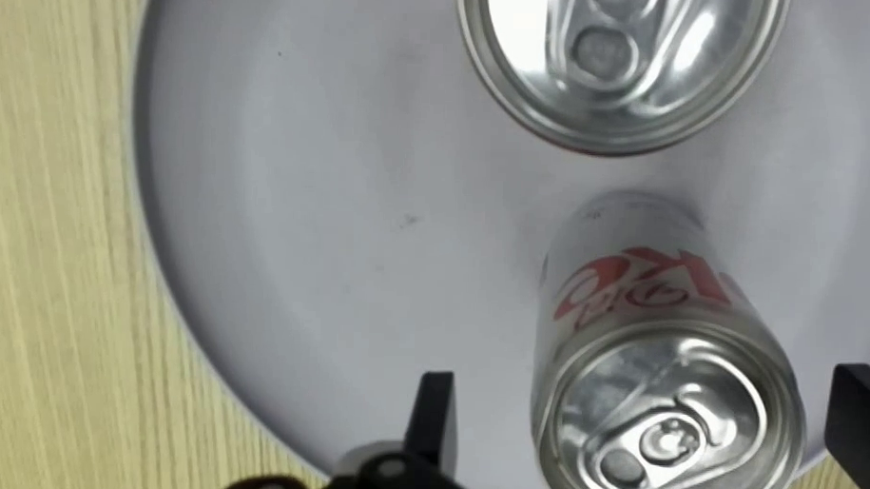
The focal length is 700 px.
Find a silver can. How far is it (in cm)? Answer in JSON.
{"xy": [668, 417], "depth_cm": 13.8}
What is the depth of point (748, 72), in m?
0.118
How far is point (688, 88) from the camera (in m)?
0.119
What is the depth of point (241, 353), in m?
0.257
